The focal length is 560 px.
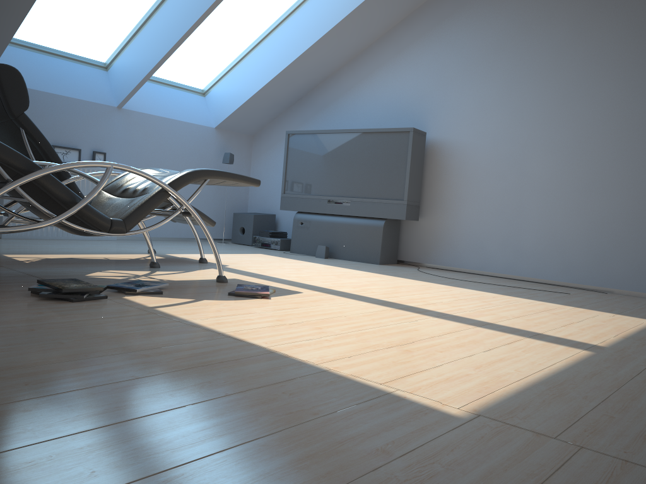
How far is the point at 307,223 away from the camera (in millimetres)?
6463

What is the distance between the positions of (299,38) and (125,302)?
182 inches

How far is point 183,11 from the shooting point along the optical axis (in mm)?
5512

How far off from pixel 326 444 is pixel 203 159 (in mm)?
6458

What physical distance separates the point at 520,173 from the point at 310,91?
3.02m

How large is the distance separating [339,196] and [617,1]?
10.5ft

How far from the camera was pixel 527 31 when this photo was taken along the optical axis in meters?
5.39

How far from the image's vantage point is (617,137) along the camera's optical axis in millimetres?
4871

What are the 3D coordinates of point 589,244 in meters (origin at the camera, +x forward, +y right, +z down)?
(5.00, 2.38, 0.02)

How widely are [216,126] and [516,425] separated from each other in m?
6.54

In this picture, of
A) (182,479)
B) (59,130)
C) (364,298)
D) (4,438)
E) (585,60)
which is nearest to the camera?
(182,479)

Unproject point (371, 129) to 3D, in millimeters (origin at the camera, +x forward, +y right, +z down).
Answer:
(6005, 525, -1209)

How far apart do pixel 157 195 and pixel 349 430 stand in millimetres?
2291

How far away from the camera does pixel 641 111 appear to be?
4.75m

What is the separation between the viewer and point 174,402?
1.37m

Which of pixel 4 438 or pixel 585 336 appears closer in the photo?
pixel 4 438

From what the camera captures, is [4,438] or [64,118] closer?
[4,438]

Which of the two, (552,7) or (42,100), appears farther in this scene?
(42,100)

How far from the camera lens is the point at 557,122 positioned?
17.1 ft

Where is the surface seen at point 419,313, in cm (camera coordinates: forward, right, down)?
(298, 52, 38)

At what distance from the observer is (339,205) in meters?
6.25

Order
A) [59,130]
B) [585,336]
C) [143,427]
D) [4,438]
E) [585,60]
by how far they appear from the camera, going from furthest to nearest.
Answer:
[59,130] > [585,60] > [585,336] > [143,427] > [4,438]

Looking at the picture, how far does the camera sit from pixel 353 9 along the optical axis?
5.89 metres
